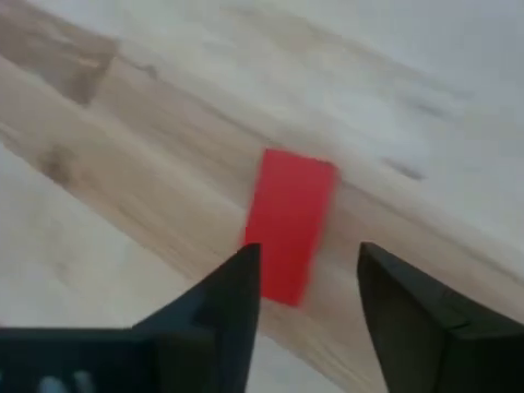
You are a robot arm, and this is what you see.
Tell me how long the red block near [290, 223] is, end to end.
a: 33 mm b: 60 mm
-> b
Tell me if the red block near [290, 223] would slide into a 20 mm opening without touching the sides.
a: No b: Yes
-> a
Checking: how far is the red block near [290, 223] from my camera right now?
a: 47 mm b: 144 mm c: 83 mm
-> b
